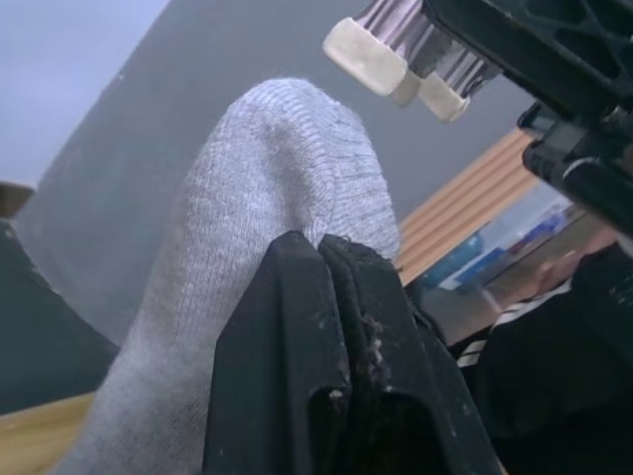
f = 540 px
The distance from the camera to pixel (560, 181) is 12.4 cm.
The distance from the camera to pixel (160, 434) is 10.4 cm.
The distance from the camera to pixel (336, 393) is 6.2 cm.
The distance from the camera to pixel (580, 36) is 10.6 cm.
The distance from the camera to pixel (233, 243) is 10.3 cm.
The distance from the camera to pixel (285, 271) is 7.9 cm.
